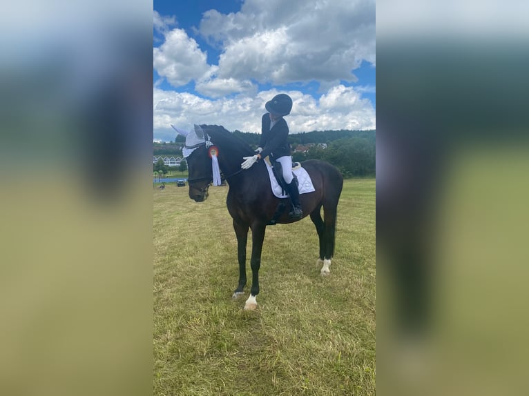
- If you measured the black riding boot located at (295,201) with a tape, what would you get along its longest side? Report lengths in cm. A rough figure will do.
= 45
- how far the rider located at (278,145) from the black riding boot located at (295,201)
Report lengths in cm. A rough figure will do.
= 78
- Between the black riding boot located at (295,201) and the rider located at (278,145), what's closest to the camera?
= rider
